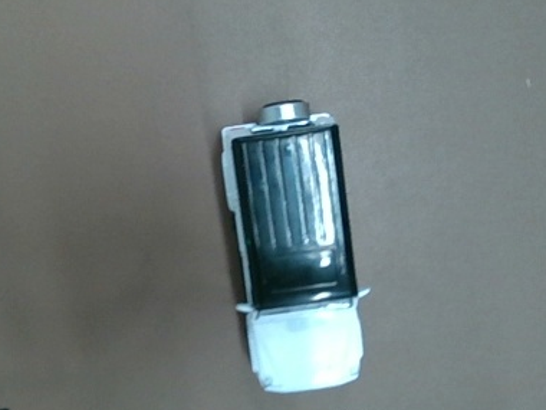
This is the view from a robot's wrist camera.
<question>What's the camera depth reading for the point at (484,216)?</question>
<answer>28.1 cm.</answer>
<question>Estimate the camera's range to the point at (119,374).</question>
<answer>27.1 cm.</answer>
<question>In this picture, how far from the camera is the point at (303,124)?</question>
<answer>23.2 cm.</answer>
